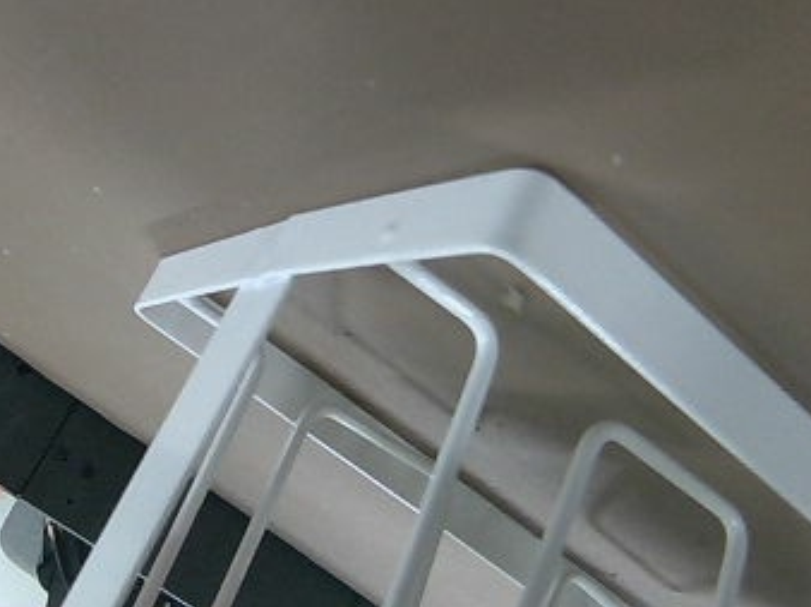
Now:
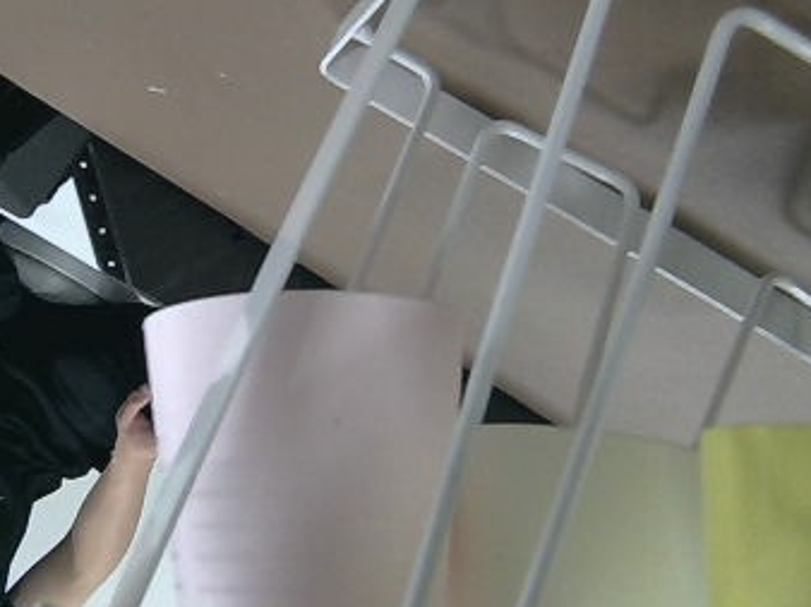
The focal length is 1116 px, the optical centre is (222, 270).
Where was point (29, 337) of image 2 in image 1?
out of view
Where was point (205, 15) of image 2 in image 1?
out of view
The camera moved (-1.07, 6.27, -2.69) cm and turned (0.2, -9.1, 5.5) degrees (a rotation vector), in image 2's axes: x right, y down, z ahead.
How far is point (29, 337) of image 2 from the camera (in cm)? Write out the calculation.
In image 1: out of view, so can't triangulate
Depth by eye ≈ 151.4 cm
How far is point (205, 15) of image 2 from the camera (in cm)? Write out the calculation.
In image 1: out of view, so can't triangulate
Depth by eye ≈ 32.9 cm
